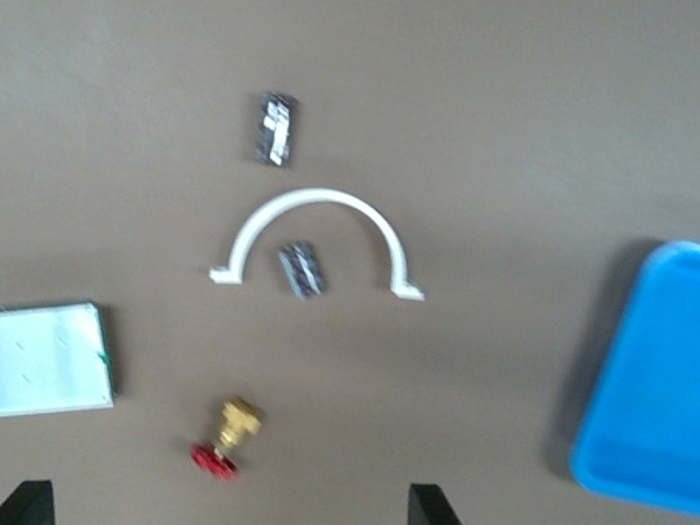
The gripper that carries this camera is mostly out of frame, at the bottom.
Question: Tell me the horizontal and vertical moves to align the end effector with the white curved clip.
[A] left by 2.9 centimeters; down by 3.9 centimeters
[B] left by 2.9 centimeters; up by 3.9 centimeters
[C] right by 2.9 centimeters; up by 3.9 centimeters
[D] right by 2.9 centimeters; down by 3.9 centimeters
Answer: B

Question: How far in the gripper's pointing direction does the white curved clip lie beyond the fingertips?
[A] 83.1 centimeters
[B] 40.8 centimeters
Answer: B

